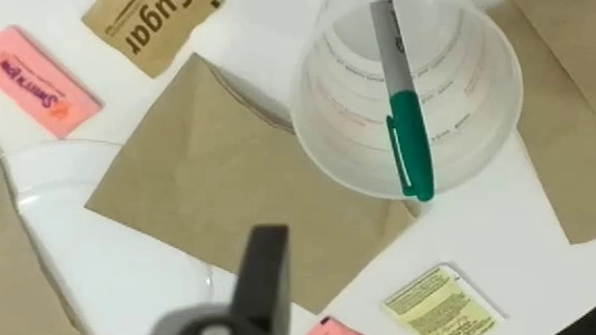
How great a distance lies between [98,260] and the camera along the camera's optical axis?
0.498 m

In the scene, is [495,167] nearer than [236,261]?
Yes

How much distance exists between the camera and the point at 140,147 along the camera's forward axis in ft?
1.496

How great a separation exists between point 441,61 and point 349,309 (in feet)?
0.636

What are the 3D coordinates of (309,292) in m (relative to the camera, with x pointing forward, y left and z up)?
(0.517, -0.008, -0.080)

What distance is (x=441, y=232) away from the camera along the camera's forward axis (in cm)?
49.3

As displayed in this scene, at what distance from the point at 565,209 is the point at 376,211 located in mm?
113

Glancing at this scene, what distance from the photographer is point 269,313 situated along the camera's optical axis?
0.414ft

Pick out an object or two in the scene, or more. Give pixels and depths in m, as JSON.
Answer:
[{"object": "pen", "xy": [411, 143], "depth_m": 0.348}]

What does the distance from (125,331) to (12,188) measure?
0.386ft

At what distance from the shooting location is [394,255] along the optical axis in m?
0.504

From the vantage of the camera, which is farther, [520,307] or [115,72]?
[520,307]

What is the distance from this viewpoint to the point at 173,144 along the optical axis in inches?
18.03

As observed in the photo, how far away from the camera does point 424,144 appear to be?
0.348 m

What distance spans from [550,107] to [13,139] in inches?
11.75

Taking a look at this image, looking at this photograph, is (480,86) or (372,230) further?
(372,230)

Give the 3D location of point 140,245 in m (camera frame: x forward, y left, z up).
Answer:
(0.493, 0.093, -0.047)

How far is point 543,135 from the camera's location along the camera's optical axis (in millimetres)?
450
